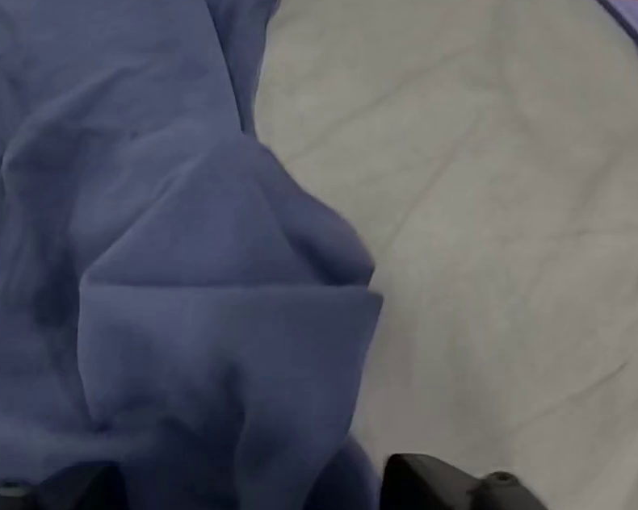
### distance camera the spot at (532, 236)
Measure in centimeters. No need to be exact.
Around 18 centimeters

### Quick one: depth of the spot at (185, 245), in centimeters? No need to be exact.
Around 18 centimeters

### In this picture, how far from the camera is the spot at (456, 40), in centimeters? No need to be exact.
Around 26 centimeters

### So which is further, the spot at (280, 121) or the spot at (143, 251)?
The spot at (280, 121)

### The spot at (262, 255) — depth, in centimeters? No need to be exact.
Around 18 centimeters

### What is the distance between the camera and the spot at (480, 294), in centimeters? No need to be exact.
Around 16 centimeters

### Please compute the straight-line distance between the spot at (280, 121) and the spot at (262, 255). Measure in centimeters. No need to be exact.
Around 7 centimeters

